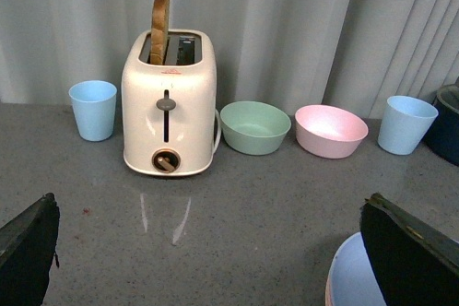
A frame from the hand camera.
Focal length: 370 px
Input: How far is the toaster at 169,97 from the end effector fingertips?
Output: The fingertips are 14.3 inches from the toaster at 169,97.
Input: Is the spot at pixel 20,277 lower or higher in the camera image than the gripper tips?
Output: The spot at pixel 20,277 is lower in the camera image.
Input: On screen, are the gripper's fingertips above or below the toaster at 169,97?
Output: In the image, the gripper's fingertips are below the toaster at 169,97.
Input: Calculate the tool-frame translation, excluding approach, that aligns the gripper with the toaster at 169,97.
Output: The alignment correction needed for the toaster at 169,97 in the gripper's frame is 0.7 inches left and 4.9 inches down.
